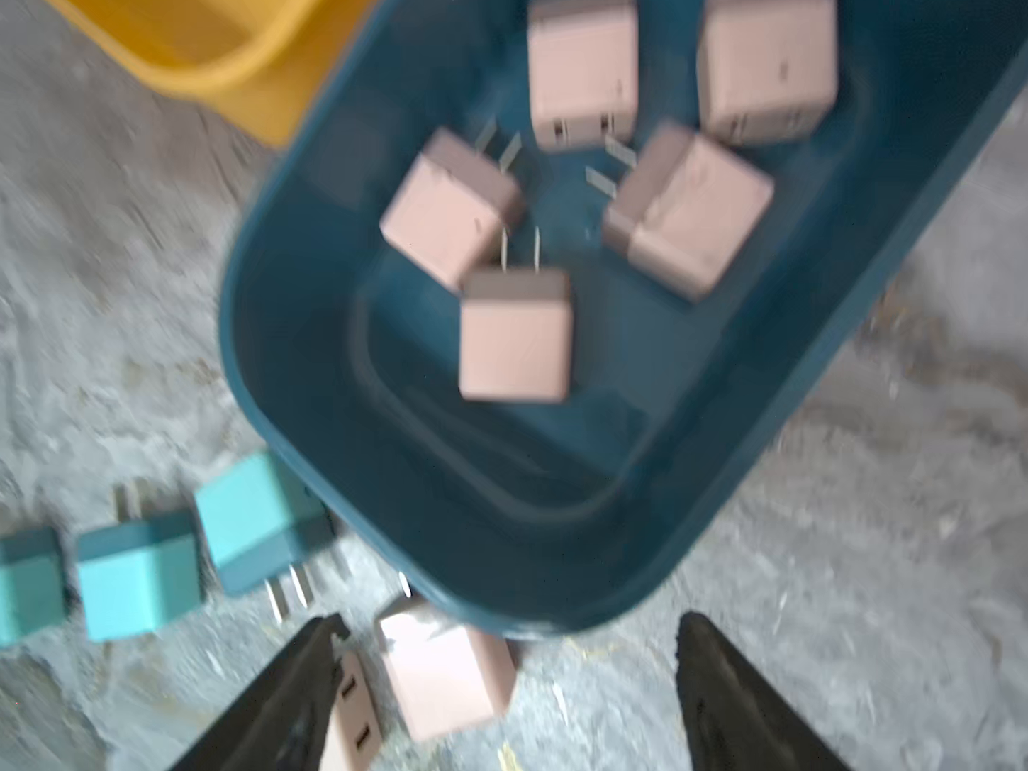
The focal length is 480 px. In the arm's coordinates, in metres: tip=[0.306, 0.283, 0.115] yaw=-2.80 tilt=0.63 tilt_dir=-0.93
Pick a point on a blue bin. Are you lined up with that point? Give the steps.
Blue bin: pixel (534, 511)
Spot straight below the gripper: (569, 549)
Error right in the image ~ -0.015 m
Error up in the image ~ 0.012 m
Image right, in the arm's axes = (cos(yaw), sin(yaw)) = (cos(-2.80), sin(-2.80)) = (-0.942, -0.335)
Image up, in the arm's axes = (-sin(yaw), cos(yaw)) = (0.335, -0.942)
Move = error right * image right + error up * image up = -0.015 * (-0.942, -0.335) + 0.012 * (0.335, -0.942) = (0.018, -0.006) m
Target = tip + move = (0.306, 0.283) + (0.018, -0.006) = (0.324, 0.277) m
Length of the move = sqrt(0.018**2 + (-0.006)**2) = 0.019 m
Lined up (within 0.02 m)? 0.019 < 0.02, so yes
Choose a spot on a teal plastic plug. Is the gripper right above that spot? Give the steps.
Teal plastic plug: pixel (137, 558)
Spot straight below the gripper: (569, 549)
Error right in the image ~ -0.187 m
Error up in the image ~ -0.010 m
Image right, in the arm's axes = (cos(yaw), sin(yaw)) = (cos(-2.80), sin(-2.80)) = (-0.942, -0.335)
Image up, in the arm's axes = (-sin(yaw), cos(yaw)) = (0.335, -0.942)
Move = error right * image right + error up * image up = -0.187 * (-0.942, -0.335) + (-0.010) * (0.335, -0.942) = (0.173, 0.072) m
Target = tip + move = (0.306, 0.283) + (0.173, 0.072) = (0.479, 0.355) m
Length of the move = sqrt(0.173**2 + 0.072**2) = 0.187 m
Lined up (within 0.02 m)? 0.187 >= 0.02, so no
